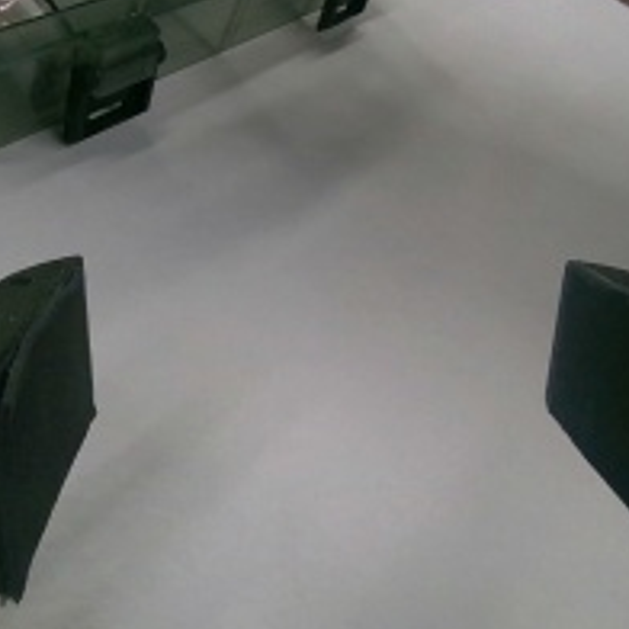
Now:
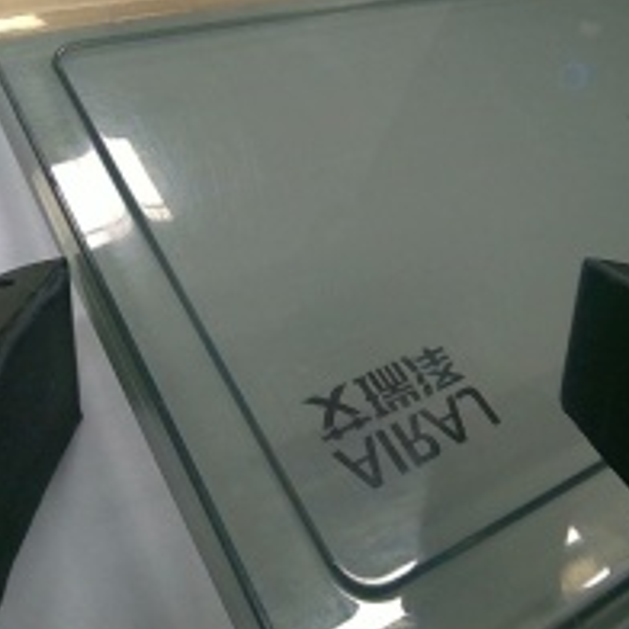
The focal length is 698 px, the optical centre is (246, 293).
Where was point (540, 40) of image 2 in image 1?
out of view
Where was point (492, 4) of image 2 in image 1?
out of view
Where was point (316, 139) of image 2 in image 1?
out of view
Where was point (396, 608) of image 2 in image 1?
out of view
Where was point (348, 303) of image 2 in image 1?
out of view
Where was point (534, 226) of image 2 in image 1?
out of view
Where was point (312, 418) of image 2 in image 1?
out of view
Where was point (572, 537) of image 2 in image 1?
out of view
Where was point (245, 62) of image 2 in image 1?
out of view
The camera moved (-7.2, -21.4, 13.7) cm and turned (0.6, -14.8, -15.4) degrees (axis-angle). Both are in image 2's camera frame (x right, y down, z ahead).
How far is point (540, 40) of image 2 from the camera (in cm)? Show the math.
Match in image 1: out of view, so can't triangulate
Estimated depth: about 17.5 cm
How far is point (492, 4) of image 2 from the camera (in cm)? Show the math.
Match in image 1: out of view, so can't triangulate
Estimated depth: about 17.7 cm
